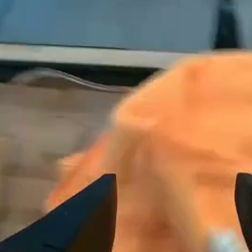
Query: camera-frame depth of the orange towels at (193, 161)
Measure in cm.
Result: around 20.4 cm
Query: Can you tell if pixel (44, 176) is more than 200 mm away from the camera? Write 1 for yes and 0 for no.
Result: 1
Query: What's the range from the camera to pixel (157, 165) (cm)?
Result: around 20.6 cm
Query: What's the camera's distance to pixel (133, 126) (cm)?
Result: around 21.1 cm
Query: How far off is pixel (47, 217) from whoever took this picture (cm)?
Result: around 7.2 cm
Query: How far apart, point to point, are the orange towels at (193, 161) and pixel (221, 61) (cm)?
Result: around 8.5 cm
